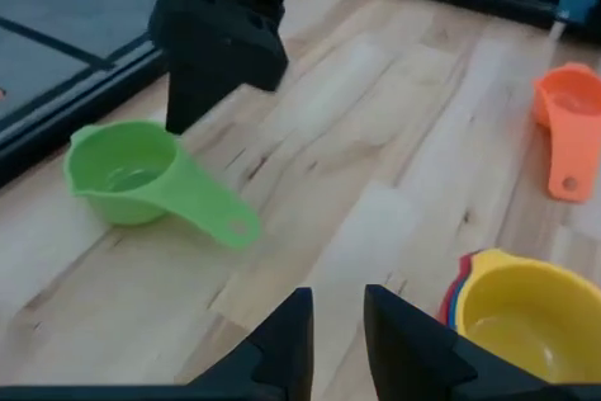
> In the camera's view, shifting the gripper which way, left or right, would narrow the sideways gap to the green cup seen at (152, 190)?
left
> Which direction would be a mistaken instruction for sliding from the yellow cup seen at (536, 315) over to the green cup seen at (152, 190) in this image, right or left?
right
